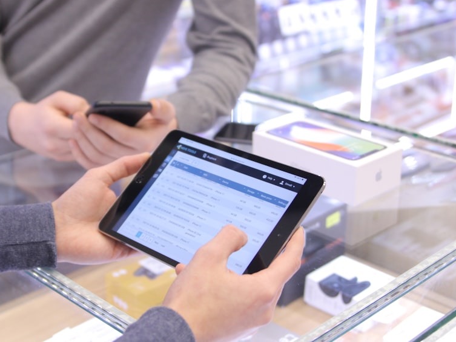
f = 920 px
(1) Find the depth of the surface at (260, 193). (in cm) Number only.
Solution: 99.7
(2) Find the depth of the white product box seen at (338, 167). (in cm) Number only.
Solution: 113.6
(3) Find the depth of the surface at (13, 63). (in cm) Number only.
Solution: 149.9
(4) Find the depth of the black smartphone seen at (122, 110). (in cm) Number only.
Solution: 118.7
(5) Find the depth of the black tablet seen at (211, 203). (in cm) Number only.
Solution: 101.5
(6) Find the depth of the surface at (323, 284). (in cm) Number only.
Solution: 101.2
